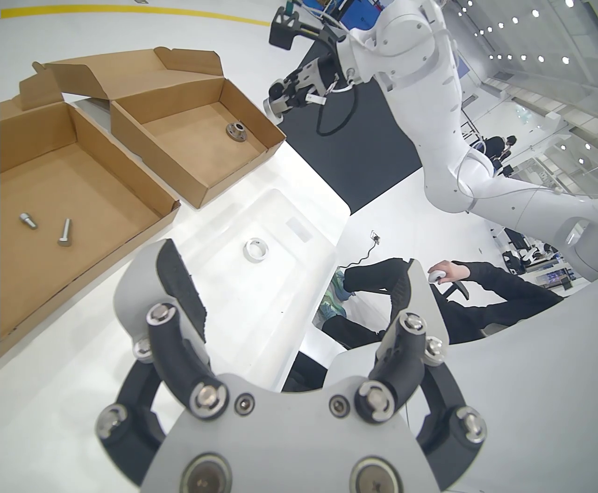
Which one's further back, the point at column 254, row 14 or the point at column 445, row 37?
point at column 254, row 14

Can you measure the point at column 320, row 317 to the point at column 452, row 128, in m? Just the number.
1.18

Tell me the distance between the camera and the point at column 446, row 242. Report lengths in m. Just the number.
3.67

